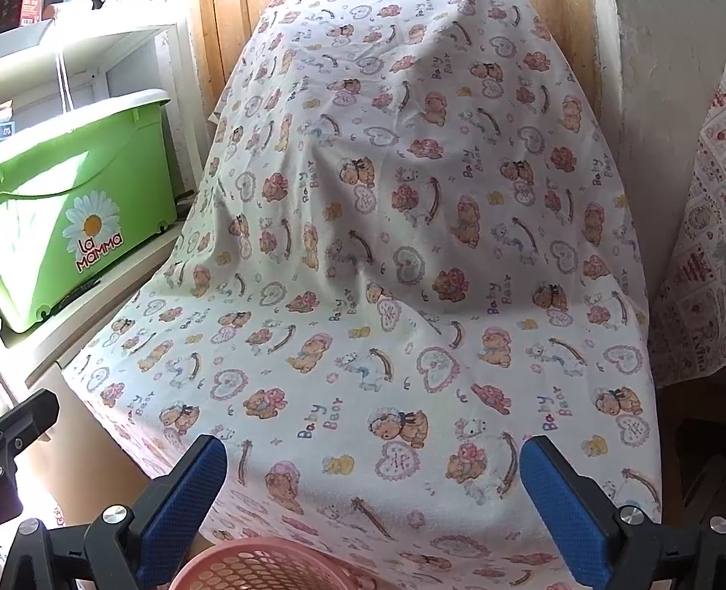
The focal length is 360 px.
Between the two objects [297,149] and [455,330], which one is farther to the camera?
[297,149]

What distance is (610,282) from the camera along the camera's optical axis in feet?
0.96

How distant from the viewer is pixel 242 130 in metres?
0.41

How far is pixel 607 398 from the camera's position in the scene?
0.671 ft

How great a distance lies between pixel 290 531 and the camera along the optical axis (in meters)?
0.25

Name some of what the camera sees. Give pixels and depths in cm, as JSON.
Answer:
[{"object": "pink basket", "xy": [234, 585], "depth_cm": 33.7}]

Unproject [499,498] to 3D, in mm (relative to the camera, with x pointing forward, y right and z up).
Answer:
(156, 71, -104)

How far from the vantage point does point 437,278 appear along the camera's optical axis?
31.1 centimetres

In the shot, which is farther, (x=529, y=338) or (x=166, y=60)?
(x=166, y=60)

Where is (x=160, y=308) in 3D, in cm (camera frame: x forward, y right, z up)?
(39.7, -25.1, -1.1)

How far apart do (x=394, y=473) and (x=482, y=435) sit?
0.06 metres

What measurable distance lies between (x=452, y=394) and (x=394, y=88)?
1.023 ft

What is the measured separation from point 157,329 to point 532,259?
0.40 metres

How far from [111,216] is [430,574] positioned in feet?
2.13

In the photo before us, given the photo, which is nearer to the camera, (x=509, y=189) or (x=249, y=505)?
(x=249, y=505)

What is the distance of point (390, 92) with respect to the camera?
341mm

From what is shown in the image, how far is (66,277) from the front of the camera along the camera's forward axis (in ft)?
1.38

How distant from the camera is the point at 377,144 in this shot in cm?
31.3
